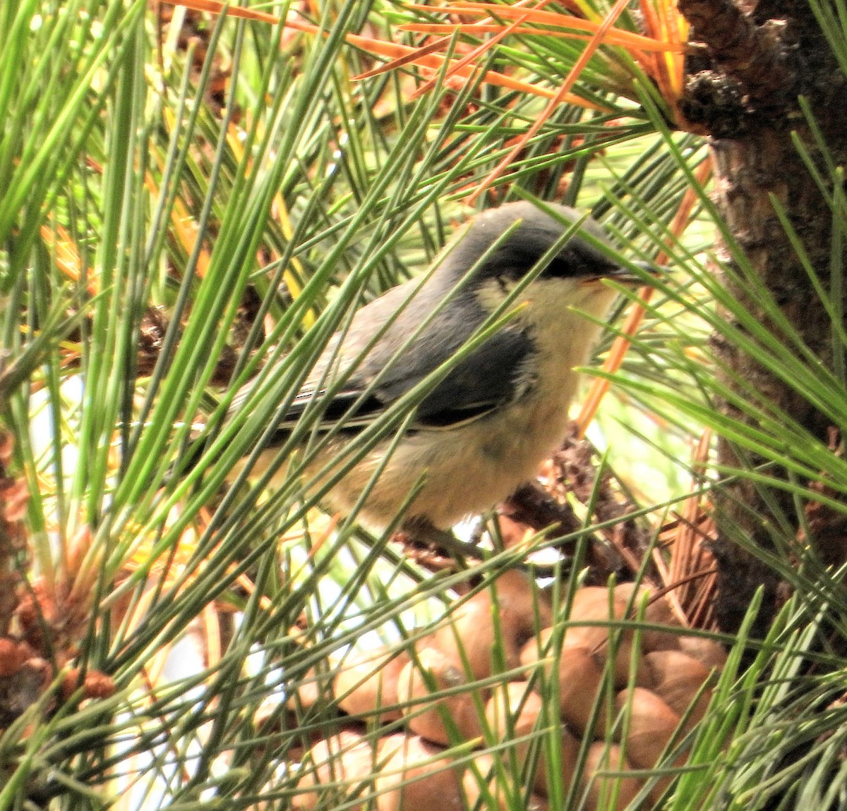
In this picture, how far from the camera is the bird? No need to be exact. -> 295 millimeters
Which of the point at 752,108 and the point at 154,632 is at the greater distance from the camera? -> The point at 752,108
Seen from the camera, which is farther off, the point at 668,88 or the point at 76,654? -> The point at 668,88
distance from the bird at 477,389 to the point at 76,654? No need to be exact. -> 137 millimeters
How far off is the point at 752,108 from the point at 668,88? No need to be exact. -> 11 millimeters
